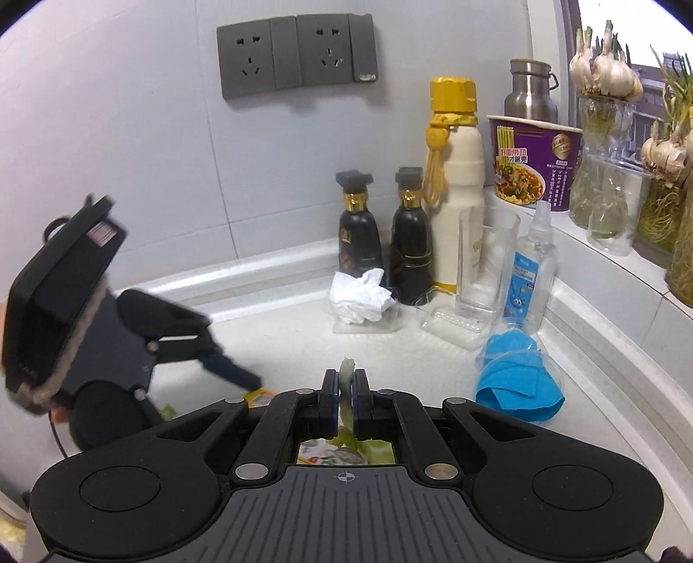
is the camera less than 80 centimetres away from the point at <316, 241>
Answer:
yes
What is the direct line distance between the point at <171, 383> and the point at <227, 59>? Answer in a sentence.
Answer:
Measured point to point, the point at <171, 383> and the point at <227, 59> are 34.3 centimetres apart.
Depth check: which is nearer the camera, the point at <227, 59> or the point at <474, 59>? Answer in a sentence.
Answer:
Of the point at <227, 59> and the point at <474, 59>, the one in front from the camera's view is the point at <227, 59>.
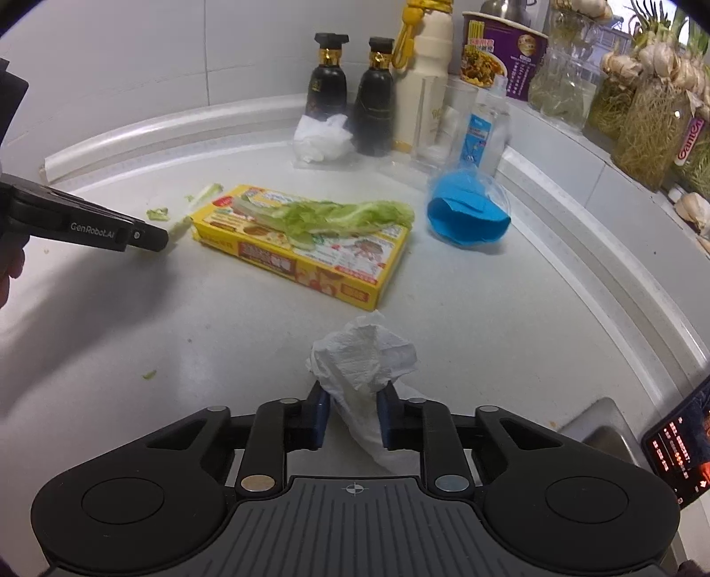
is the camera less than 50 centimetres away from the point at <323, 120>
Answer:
yes
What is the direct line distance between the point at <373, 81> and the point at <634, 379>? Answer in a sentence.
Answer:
Measured point to point, the point at <373, 81> and the point at <634, 379> are 39.4 centimetres apart.
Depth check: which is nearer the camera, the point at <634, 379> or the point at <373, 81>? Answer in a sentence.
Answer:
Of the point at <634, 379> and the point at <373, 81>, the one in front from the camera's view is the point at <634, 379>.
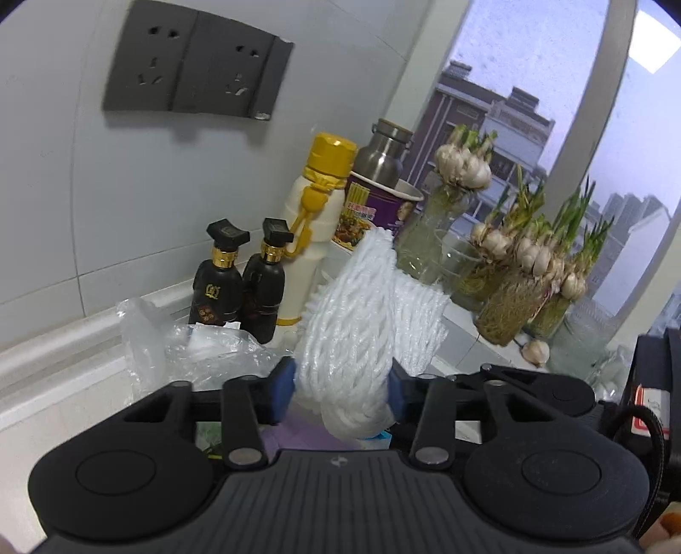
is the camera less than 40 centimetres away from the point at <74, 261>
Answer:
yes
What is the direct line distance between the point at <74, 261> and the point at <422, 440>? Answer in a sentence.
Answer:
Measured point to point, the point at <74, 261> and the point at <422, 440> are 28.4 centimetres apart.
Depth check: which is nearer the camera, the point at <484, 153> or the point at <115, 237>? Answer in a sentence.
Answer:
Of the point at <484, 153> and the point at <115, 237>, the one in front from the camera's view is the point at <115, 237>.
